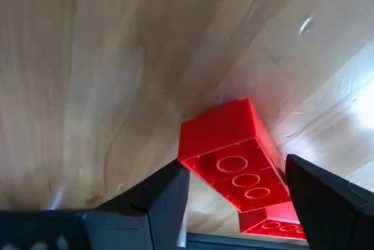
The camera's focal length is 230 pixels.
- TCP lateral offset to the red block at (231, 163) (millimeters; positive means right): -5
